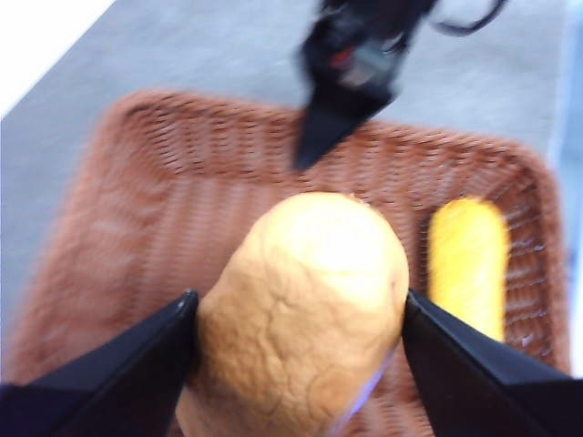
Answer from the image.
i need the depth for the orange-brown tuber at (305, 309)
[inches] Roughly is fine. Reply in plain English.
The orange-brown tuber at (305, 309) has a depth from the camera of 4 inches.

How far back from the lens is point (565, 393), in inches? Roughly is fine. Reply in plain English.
The camera's distance to point (565, 393) comes out to 3 inches.

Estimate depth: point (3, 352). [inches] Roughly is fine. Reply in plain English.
The camera's distance to point (3, 352) comes out to 15 inches.

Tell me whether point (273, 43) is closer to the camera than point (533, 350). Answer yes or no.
no

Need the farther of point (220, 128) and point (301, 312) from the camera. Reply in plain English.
Of point (220, 128) and point (301, 312), the one with the larger depth is point (220, 128).

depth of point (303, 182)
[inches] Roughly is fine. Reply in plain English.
The estimated depth of point (303, 182) from the camera is 14 inches.

